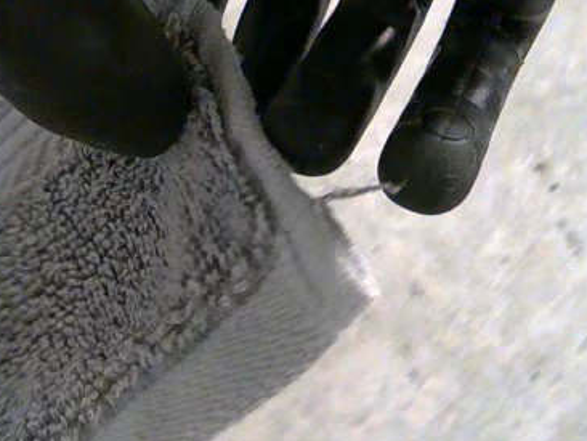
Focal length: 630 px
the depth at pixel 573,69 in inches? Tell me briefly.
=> About 26.5 in from the camera.
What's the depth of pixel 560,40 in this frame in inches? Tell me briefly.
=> I'd estimate 26.7 in.
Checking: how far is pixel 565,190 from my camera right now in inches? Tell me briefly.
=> It's about 25.6 in away.
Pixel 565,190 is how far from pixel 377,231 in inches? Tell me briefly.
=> Close to 7.6 in.
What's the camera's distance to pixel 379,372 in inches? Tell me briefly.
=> Estimated at 23.3 in.
